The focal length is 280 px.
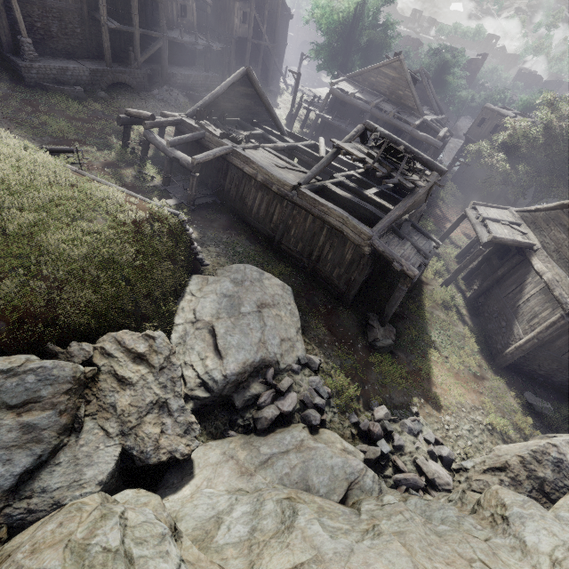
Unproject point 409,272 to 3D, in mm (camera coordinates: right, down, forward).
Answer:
(5269, -506, 12000)

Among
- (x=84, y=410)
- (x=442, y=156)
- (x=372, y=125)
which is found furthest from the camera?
(x=442, y=156)

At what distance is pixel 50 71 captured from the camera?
1873 centimetres

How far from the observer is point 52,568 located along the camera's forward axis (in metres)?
3.54

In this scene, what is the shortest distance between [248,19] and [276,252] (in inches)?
1160

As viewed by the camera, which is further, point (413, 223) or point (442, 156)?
point (442, 156)

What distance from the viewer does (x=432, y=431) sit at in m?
11.0

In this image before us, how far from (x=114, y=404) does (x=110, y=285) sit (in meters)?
3.27

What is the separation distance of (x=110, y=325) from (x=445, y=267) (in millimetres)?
20998

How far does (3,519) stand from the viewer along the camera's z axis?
519 cm

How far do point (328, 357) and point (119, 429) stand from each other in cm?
774

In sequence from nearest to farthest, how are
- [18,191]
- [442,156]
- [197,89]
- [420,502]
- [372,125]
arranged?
[420,502], [18,191], [372,125], [197,89], [442,156]

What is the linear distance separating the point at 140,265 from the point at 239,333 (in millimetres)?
3909

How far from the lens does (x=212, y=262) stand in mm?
13609

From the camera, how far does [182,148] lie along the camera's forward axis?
1794 centimetres

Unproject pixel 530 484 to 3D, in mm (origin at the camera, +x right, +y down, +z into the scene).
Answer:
(7304, 5957, 8453)

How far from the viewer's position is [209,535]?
568 centimetres

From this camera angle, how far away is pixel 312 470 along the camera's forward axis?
7.48 metres

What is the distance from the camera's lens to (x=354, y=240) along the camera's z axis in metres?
13.0

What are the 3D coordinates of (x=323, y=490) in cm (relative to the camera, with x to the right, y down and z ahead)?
(97, 515, 712)

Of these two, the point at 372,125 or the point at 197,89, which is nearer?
the point at 372,125

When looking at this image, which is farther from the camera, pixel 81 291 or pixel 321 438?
pixel 321 438

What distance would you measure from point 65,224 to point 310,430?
31.6 feet
